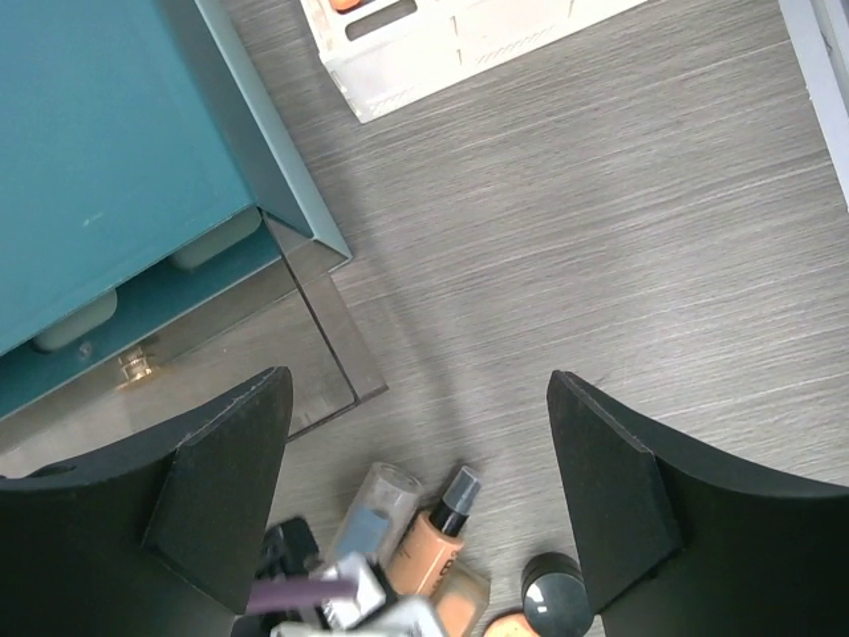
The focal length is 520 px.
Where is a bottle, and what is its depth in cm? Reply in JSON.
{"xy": [426, 556], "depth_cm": 33.7}
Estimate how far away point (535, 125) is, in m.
0.38
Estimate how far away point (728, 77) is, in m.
0.36
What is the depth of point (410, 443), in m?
0.38
